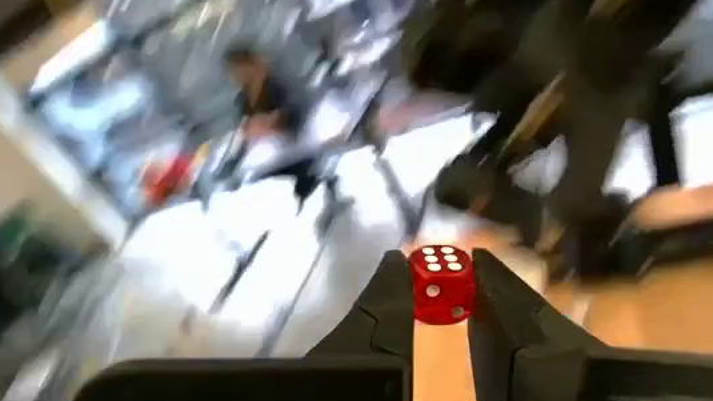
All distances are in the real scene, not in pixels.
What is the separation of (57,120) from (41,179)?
50.9 centimetres

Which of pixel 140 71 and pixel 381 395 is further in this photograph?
pixel 140 71

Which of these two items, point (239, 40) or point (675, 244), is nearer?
point (675, 244)

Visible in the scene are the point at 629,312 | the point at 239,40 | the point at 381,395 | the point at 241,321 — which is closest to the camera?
the point at 381,395

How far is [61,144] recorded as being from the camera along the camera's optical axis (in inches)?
151.66

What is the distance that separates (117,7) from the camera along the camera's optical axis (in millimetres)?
3228

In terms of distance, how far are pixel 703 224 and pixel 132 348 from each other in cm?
308.1

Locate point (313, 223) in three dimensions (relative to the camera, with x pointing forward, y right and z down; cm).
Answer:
(313.5, -30.1, 16.1)

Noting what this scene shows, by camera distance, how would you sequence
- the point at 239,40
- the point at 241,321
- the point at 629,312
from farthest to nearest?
the point at 239,40, the point at 241,321, the point at 629,312

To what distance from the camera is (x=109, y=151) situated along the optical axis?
378.8 centimetres

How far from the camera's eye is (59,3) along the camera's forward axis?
320.6 centimetres

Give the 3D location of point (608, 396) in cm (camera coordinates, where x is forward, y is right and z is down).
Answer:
(3.6, 2.2, 1.7)

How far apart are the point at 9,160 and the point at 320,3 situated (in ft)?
9.001

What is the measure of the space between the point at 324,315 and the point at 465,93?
208.1 cm

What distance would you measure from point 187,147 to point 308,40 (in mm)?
1385

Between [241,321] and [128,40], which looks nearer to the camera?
[241,321]

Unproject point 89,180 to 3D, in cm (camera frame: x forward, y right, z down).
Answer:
(399.7, -238.6, -18.1)

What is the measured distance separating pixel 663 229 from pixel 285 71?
303.7 centimetres

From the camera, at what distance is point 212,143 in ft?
11.918

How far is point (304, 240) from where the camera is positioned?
9.771 ft

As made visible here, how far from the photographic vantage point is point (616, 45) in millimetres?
204

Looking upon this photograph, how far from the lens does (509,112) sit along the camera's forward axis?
0.765 feet

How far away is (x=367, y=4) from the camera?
3017 mm
